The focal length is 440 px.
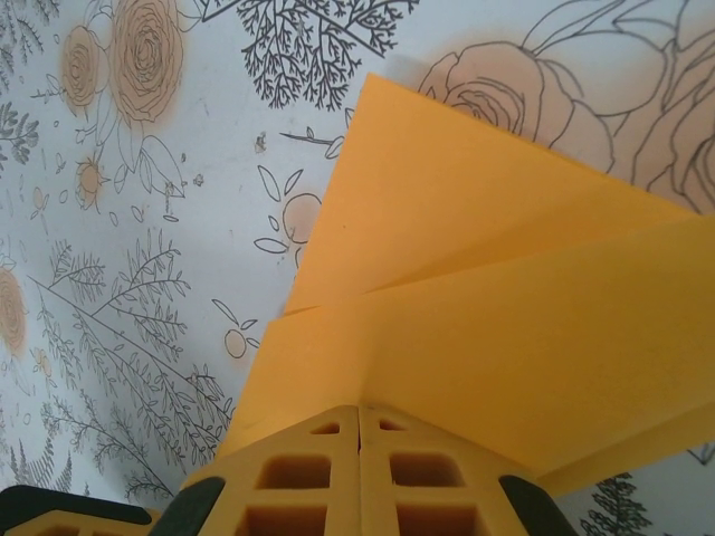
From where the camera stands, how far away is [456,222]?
0.075m

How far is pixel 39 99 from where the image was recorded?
0.570ft

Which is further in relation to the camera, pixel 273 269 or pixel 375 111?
pixel 273 269

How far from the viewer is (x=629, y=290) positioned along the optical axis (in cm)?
6.1

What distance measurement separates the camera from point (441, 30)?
0.075 metres

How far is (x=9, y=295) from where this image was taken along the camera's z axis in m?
0.221

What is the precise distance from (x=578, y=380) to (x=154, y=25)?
5.40 inches

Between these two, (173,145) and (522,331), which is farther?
(173,145)

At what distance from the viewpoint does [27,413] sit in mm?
226

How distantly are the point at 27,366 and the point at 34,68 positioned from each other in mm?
141

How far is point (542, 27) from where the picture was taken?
0.216 ft

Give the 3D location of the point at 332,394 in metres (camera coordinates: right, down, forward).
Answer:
(-0.006, 0.028, 0.096)

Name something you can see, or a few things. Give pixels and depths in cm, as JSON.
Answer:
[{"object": "overlapping pointed folds", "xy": [503, 279], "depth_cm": 7.1}]

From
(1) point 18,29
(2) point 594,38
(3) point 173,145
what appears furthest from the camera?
(1) point 18,29

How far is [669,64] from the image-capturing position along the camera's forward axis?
2.27 inches

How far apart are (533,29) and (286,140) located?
54mm

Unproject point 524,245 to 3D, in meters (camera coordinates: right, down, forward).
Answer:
(0.026, -0.003, 0.068)

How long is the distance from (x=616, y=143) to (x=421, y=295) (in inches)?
1.50
